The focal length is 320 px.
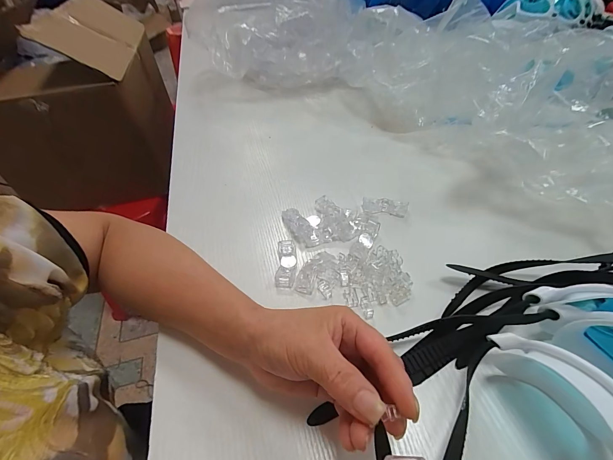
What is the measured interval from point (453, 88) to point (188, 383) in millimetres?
473

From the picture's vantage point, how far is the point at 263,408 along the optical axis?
235 mm

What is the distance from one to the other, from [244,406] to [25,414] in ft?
0.43

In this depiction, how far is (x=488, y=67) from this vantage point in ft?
1.29

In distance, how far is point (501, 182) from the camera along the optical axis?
408 millimetres

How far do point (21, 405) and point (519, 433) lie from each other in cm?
31.7

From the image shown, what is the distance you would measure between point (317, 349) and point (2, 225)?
8.98 inches

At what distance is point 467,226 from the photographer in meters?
0.35

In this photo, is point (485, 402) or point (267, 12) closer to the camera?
point (485, 402)

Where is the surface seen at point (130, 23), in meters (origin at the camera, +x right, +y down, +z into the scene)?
(-0.540, -0.632, 0.970)

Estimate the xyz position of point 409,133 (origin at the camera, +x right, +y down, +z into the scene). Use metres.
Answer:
(0.162, -0.152, 0.500)

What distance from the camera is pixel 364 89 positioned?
55.2 cm

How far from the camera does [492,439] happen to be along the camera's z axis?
8.60 inches

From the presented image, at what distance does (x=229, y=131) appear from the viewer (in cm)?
55.1

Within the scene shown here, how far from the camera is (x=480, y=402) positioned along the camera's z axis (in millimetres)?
233

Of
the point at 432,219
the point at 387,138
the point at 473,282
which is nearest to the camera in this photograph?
the point at 473,282

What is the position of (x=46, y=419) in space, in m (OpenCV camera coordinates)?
(-0.161, 0.117, 0.196)

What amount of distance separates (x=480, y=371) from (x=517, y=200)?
232 millimetres

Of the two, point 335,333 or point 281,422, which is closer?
point 335,333

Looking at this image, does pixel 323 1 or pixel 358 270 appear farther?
pixel 323 1

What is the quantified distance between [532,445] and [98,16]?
1259mm

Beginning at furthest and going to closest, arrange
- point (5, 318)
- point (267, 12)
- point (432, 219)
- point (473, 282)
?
point (267, 12) → point (432, 219) → point (473, 282) → point (5, 318)

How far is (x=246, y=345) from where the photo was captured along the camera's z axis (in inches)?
8.43
